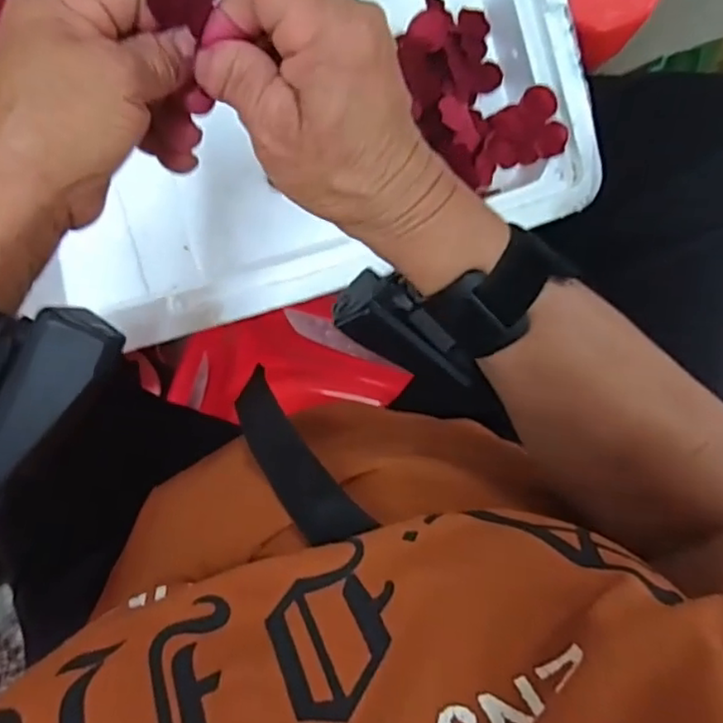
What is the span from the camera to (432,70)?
1.406 ft

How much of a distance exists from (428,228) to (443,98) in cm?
21.9

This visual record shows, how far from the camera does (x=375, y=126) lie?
0.759 ft

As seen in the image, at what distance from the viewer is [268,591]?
0.758 feet

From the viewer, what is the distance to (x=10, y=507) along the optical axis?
17.63 inches

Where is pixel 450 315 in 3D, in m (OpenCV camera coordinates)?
(0.034, -0.021, 0.273)

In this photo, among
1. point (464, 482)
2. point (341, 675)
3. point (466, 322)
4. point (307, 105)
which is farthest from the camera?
point (464, 482)

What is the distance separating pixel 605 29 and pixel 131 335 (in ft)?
1.47

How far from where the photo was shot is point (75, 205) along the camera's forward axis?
232mm

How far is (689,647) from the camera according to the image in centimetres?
17.5

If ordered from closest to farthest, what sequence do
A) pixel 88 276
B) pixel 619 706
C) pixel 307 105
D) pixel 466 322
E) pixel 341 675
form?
pixel 619 706, pixel 341 675, pixel 307 105, pixel 466 322, pixel 88 276

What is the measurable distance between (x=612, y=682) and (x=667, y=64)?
0.61m

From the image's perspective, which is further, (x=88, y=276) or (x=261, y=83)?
(x=88, y=276)

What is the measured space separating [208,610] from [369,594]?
0.06 meters

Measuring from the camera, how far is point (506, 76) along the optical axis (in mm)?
471

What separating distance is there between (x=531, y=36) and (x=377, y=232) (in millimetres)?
269

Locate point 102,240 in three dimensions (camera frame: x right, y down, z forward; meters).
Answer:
(-0.183, -0.086, 0.427)

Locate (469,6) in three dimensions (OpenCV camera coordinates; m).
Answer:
(0.077, -0.260, 0.460)

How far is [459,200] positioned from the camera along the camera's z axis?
262 millimetres

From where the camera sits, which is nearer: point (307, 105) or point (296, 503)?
point (307, 105)

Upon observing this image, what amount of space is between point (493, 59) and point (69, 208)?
35.9 centimetres

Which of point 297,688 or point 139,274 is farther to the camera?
point 139,274

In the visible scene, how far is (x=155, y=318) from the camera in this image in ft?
1.31
